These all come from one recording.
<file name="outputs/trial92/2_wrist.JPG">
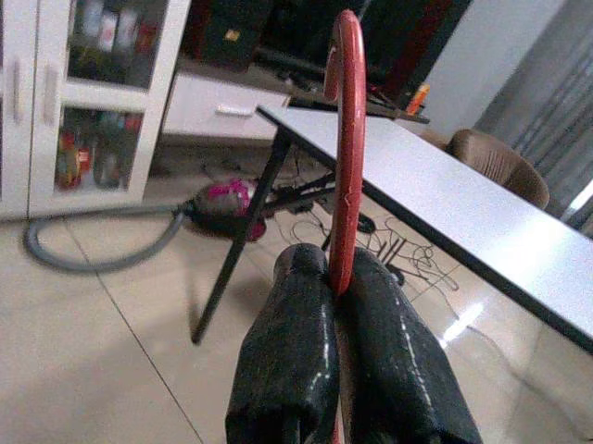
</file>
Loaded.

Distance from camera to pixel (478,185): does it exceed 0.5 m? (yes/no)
Yes.
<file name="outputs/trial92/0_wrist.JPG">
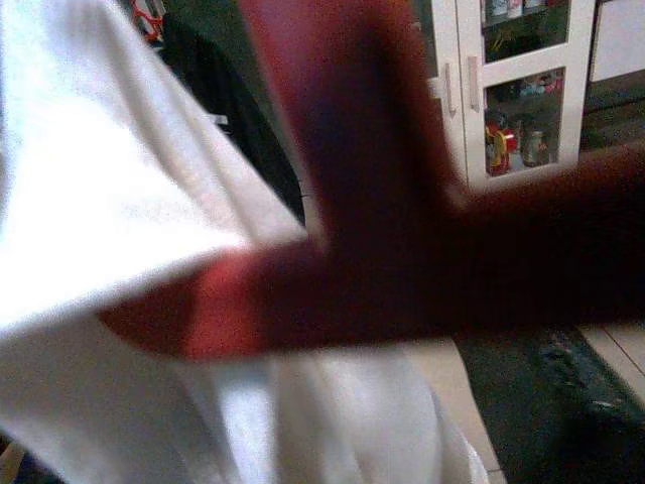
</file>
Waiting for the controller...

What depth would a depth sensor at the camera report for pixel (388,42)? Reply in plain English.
The camera is 0.070 m from pixel (388,42).
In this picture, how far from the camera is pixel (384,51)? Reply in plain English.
0.070 m from the camera.
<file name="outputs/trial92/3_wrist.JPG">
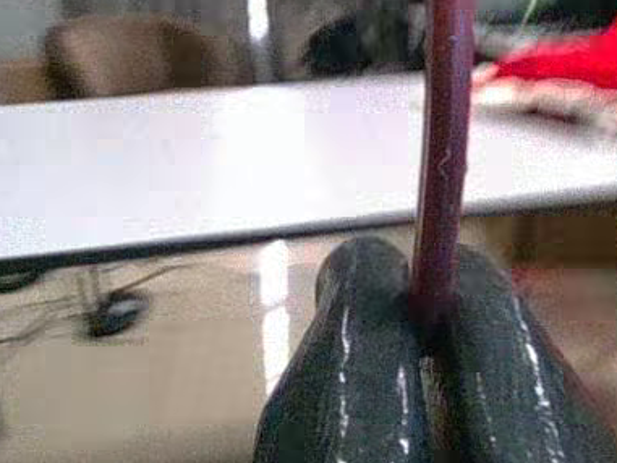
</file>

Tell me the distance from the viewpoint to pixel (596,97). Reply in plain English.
Estimated at 0.932 m.
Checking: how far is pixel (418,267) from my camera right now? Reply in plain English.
Pixel (418,267) sits about 0.071 m away.
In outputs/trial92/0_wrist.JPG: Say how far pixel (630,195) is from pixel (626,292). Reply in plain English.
Looks like 0.023 m.
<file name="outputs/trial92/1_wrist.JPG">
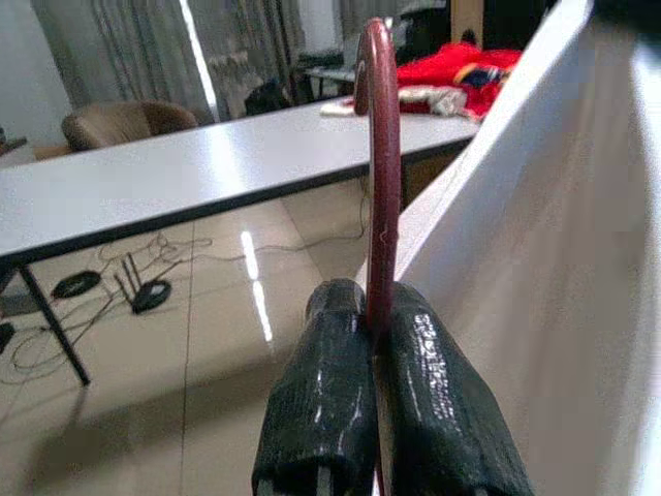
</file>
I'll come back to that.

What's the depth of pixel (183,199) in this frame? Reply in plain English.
0.667 m or so.
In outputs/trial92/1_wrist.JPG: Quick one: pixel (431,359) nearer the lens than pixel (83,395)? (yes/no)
Yes.
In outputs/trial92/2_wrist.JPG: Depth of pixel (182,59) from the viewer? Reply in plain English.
Roughly 1.173 m.
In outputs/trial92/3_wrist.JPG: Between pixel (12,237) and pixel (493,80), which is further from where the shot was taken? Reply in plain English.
Pixel (493,80), it's more distant.
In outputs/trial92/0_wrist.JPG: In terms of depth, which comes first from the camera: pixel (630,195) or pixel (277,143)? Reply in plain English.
It looks like pixel (630,195) is nearer.
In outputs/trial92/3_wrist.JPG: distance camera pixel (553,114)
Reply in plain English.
Close to 0.995 m.
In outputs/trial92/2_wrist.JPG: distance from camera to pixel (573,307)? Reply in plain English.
Close to 0.579 m.
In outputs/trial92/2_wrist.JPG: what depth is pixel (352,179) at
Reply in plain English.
It's roughly 0.070 m from the lens.
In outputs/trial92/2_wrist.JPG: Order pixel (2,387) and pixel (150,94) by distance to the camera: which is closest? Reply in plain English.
I'd say pixel (2,387).
